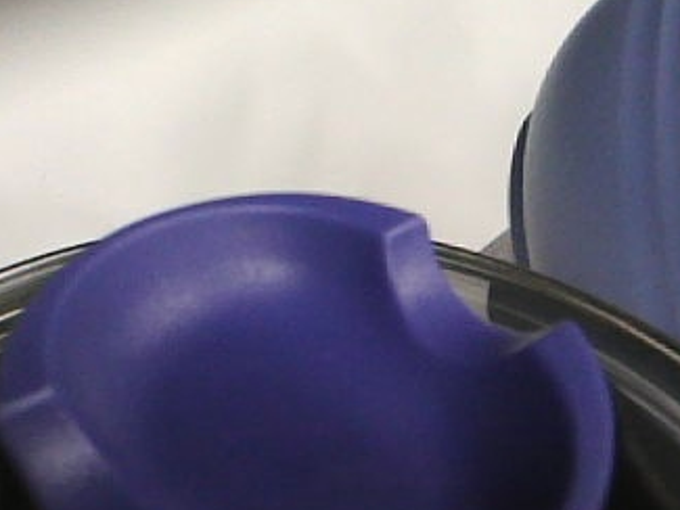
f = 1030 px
Determine whether the spot at column 36, row 500 is positioned at a distance of less than 2 inches from the camera. Write 1 for yes and 0 for no.
=> 0
Straight-line distance, the spot at column 36, row 500 to the spot at column 256, row 24?
=> 14.8 inches
depth from camera for the spot at column 237, row 508
=> 4.1 inches
Guess how far the spot at column 204, row 343 is from the lens.
=> 4.5 inches
Check: the spot at column 325, row 442 nearer than 8 inches to camera? Write 1 for yes and 0 for no.
=> 1
Could you work out the distance between the spot at column 285, row 57 and the spot at column 237, row 508?
=> 15.1 inches
At what distance from the camera does the spot at column 285, row 57 appear?
=> 18.5 inches
